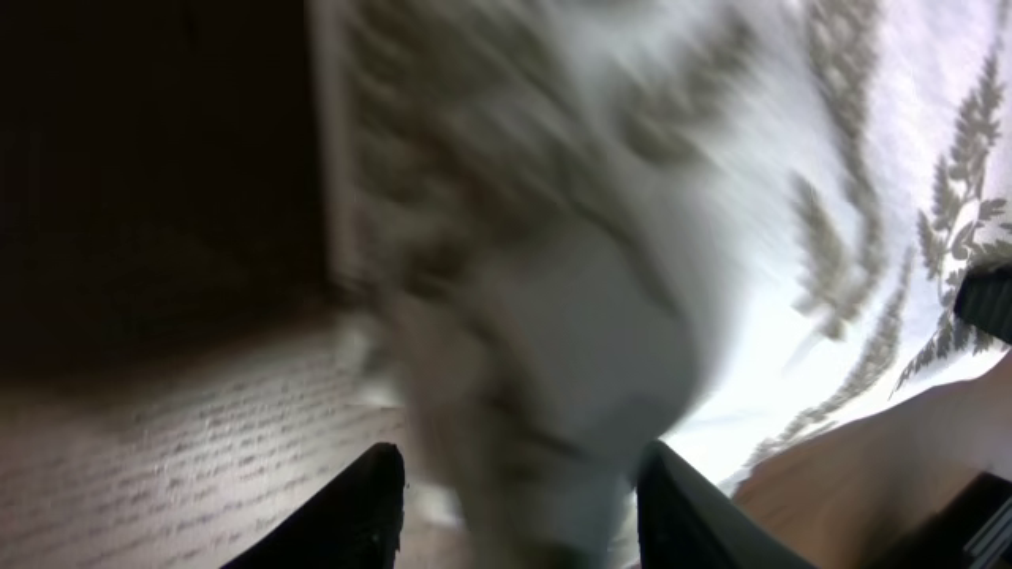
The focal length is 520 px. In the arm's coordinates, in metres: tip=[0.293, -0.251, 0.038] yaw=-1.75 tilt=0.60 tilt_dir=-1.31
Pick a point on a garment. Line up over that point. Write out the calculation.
Garment: at (764, 135)
Going straight down, the gripper lands at: (409, 380)
Offset right in the image ≈ 0.134 m
Offset up in the image ≈ 0.068 m
Image right, in the arm's axes = (cos(yaw), sin(yaw)) = (cos(-1.75), sin(-1.75)) = (-0.178, -0.984)
Image up, in the arm's axes = (-sin(yaw), cos(yaw)) = (0.984, -0.178)
Move = offset right · image right + offset up · image up = 0.134 · (-0.178, -0.984) + 0.068 · (0.984, -0.178) = (0.043, -0.144) m
Goal = tip + move = (0.293, -0.251) + (0.043, -0.144) = (0.336, -0.395) m
Length of the move = √(0.043² + (-0.144)²) = 0.150 m
Lined up before the move (within 0.02 m)? 0.150 ≥ 0.02, so no
